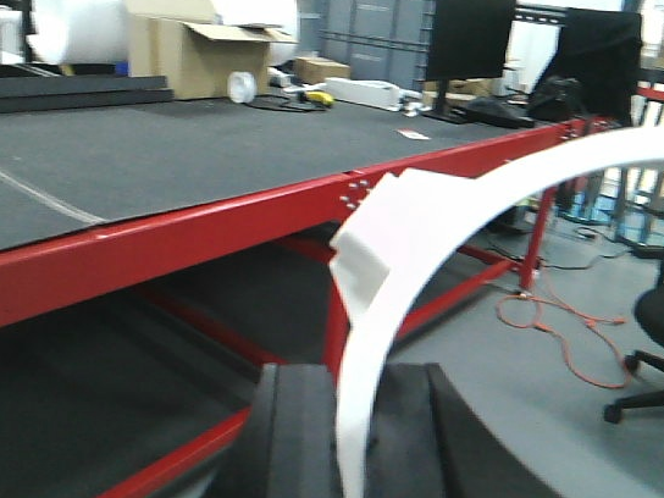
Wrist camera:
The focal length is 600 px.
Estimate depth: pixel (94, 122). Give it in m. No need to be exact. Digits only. 1.58
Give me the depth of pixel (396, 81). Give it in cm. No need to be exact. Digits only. 272
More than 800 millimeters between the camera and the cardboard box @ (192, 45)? Yes.
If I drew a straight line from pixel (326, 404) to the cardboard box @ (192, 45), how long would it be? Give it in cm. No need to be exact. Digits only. 196
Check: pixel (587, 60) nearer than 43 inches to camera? No.
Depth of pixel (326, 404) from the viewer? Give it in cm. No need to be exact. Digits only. 10
